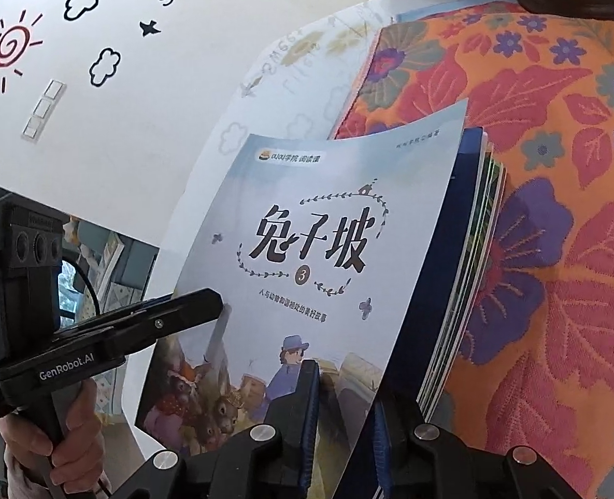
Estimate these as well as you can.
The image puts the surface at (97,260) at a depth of 56.0 inches.
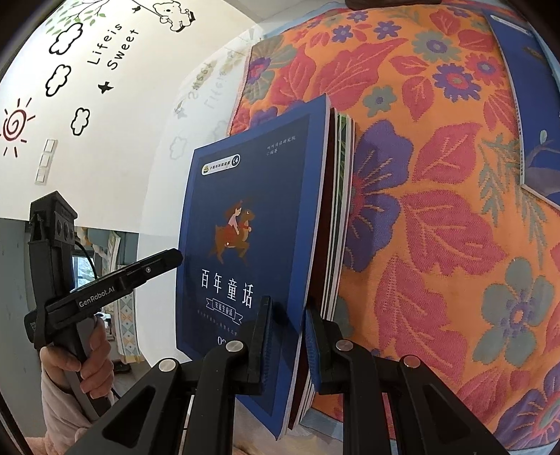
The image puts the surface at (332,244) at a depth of 4.8 inches.
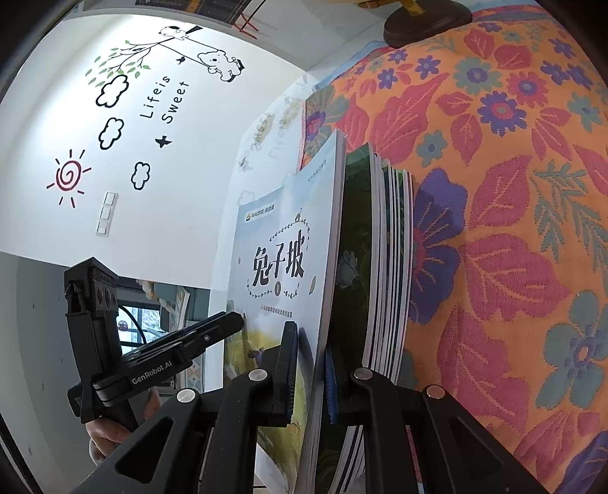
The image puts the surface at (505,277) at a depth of 3.8 inches.
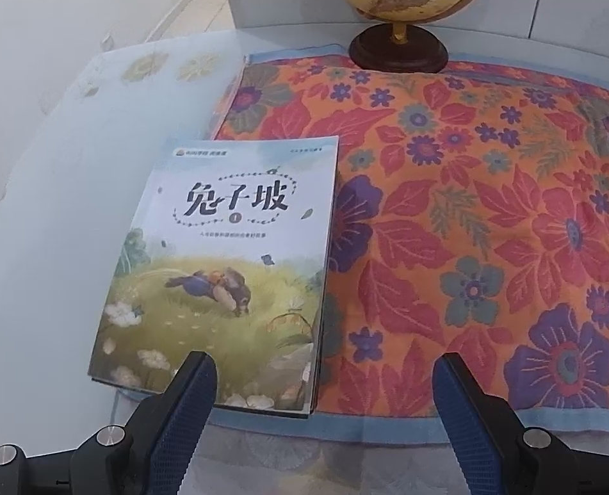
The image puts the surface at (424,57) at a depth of 18.4 inches.
